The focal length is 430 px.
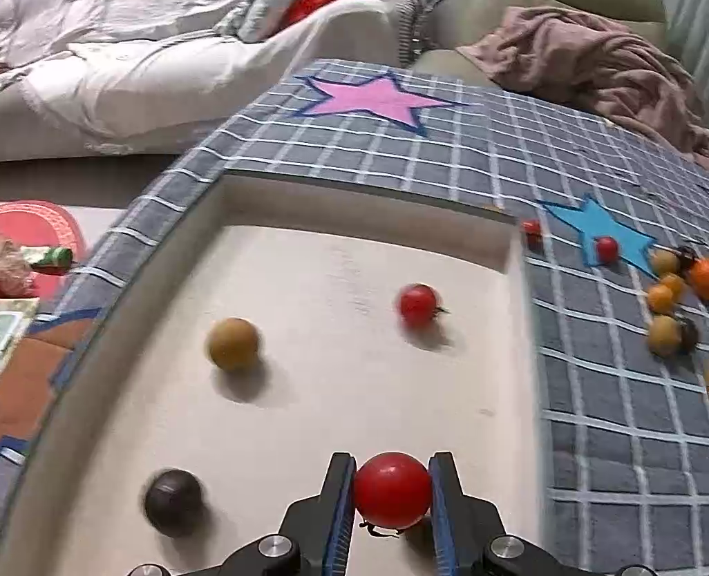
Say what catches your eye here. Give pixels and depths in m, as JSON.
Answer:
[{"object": "red tomato", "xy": [392, 490], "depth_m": 0.098}, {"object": "white tray", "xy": [320, 409], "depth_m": 0.190}, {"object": "tan fruit", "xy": [233, 344], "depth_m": 0.190}, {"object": "dark fruit", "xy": [173, 501], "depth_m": 0.133}]

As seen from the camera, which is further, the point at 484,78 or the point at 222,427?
the point at 484,78

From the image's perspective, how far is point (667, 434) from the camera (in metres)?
0.190

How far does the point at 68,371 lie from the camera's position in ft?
0.518

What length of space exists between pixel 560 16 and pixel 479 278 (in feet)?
3.359

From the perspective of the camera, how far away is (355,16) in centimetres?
83.1

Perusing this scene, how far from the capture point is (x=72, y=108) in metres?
1.096

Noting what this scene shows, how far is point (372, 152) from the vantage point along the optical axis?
1.282 feet

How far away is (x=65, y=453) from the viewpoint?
15.0cm

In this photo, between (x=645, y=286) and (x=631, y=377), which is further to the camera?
(x=645, y=286)

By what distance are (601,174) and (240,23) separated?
109.7cm

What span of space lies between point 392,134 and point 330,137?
65 millimetres

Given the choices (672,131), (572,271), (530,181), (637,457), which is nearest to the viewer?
(637,457)

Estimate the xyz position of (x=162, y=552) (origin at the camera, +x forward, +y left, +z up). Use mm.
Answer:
(135, 81, -102)

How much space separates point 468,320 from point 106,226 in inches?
50.58

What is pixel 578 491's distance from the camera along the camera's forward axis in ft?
0.547

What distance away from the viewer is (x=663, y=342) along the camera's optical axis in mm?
224

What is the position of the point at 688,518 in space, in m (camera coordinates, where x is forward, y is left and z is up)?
(0.151, -0.179, -0.117)
